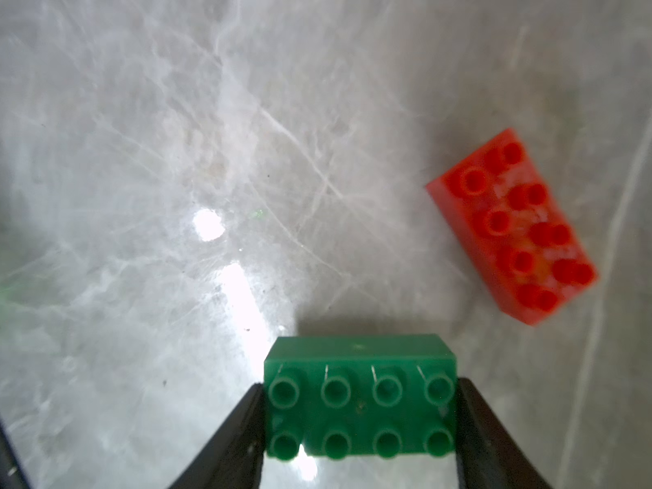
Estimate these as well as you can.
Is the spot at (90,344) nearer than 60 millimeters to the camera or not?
no
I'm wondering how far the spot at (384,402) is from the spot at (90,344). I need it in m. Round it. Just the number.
0.13
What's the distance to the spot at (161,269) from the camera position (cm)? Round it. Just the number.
13
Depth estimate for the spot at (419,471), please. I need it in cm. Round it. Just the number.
12
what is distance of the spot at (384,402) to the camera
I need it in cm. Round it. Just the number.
8
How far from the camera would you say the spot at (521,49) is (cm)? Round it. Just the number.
11
